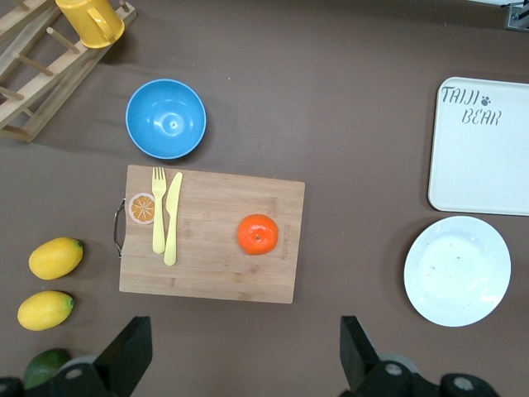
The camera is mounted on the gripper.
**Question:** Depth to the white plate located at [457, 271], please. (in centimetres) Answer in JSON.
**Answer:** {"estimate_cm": 65.9}

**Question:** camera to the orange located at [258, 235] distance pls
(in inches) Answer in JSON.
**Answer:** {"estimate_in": 21.6}

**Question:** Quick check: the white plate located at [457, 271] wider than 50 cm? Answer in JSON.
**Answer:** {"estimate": false}

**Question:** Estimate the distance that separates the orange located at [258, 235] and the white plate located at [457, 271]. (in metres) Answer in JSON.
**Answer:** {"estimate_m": 0.434}

